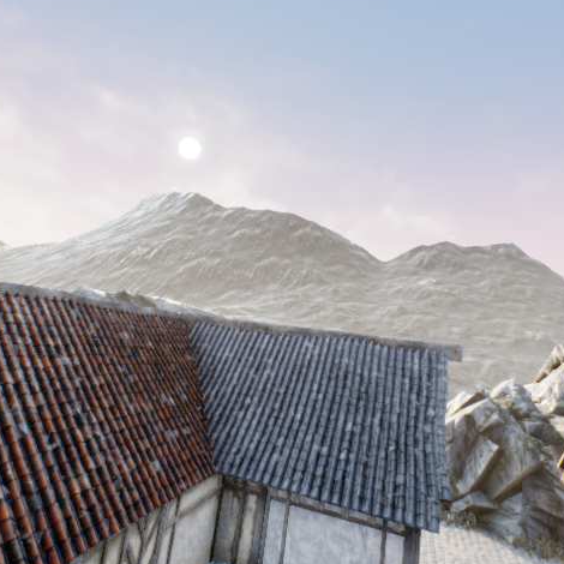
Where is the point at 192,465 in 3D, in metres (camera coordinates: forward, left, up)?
(7.69, 1.69, -3.47)

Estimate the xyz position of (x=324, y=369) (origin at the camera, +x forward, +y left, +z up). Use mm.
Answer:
(9626, -1064, -2132)

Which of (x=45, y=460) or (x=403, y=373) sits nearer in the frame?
(x=45, y=460)

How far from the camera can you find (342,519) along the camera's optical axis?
8.11m

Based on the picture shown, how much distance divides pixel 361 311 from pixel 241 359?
71.3 m

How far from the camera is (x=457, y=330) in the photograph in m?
68.9

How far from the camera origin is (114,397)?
7.16m

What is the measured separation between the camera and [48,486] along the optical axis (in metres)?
5.13

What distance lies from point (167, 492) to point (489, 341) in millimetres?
70423

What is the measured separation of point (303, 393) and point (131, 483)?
13.7ft

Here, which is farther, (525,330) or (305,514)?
(525,330)

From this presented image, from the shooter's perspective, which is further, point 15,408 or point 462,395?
point 462,395

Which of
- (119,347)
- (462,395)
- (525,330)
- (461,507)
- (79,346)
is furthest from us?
(525,330)

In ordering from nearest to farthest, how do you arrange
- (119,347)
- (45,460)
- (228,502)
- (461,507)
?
(45,460) → (119,347) → (228,502) → (461,507)

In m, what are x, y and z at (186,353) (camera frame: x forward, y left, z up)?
(10.46, 2.51, -1.89)

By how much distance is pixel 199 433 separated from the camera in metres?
8.55

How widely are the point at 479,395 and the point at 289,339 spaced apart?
38.8 feet

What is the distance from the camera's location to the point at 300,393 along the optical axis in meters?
9.23

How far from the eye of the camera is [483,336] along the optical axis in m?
68.4

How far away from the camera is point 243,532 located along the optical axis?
28.6 ft

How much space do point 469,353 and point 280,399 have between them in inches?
2338

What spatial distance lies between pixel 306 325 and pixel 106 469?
2456 inches

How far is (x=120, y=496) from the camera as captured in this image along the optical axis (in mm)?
5952
